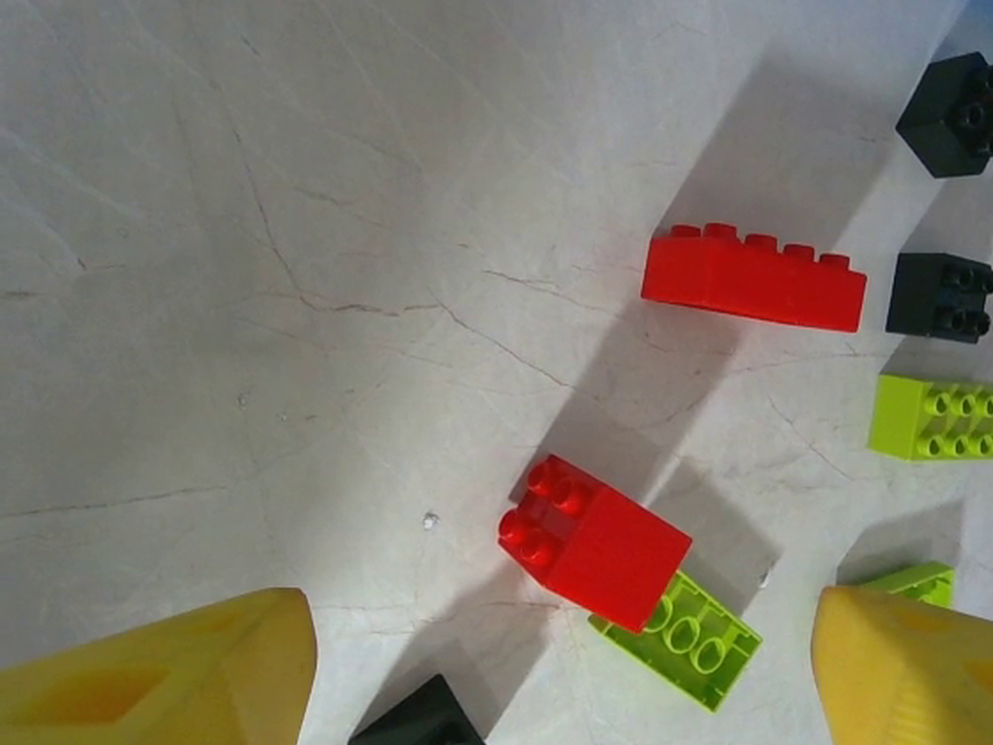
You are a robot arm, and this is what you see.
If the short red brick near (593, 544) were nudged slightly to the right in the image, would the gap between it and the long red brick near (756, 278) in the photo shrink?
Yes.
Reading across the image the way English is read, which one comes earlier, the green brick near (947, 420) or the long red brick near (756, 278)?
The long red brick.
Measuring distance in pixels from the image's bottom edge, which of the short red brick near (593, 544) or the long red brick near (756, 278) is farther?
The long red brick.
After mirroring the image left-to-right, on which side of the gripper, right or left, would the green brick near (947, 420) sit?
Left.
